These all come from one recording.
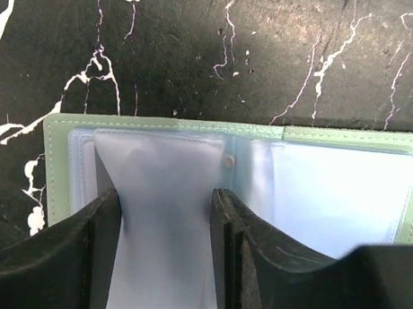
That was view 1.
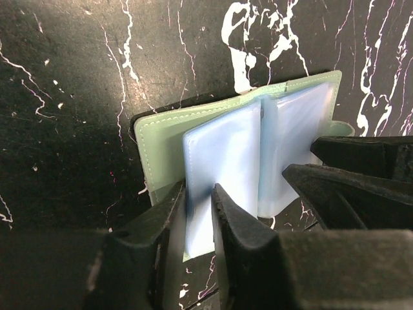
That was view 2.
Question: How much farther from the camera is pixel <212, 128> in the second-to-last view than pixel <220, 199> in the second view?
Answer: 1.3 in.

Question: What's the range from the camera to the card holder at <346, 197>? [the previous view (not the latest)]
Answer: Approx. 6.0 in.

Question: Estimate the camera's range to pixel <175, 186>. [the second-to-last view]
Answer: Approx. 6.2 in.

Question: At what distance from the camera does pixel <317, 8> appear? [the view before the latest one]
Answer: Approx. 5.3 in.

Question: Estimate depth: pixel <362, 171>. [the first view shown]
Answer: Approx. 5.9 in.

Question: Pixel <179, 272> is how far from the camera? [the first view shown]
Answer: Approx. 6.7 in.

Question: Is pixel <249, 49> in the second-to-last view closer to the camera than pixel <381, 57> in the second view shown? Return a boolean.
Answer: True

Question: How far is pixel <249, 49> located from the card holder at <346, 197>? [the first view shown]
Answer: Approx. 2.9 in.

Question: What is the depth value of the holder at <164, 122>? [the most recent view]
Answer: Approx. 5.0 in.

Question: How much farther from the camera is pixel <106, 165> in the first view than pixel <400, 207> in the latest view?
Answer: 1.2 in.

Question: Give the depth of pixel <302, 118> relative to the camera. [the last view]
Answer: Approx. 6.9 in.

